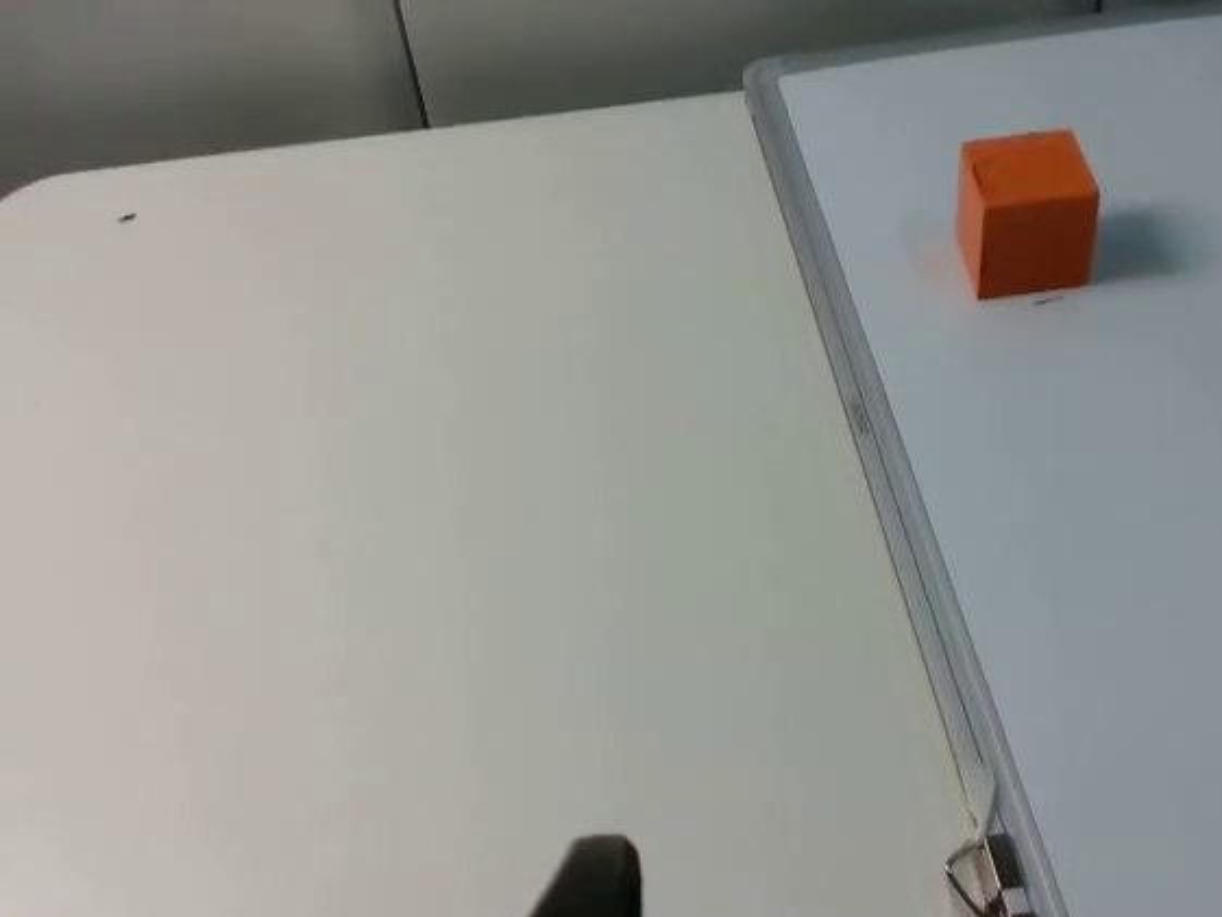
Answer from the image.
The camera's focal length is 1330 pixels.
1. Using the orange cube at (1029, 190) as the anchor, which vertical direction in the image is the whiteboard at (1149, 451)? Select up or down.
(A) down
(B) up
(A)
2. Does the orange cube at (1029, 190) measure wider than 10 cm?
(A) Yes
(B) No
(B)
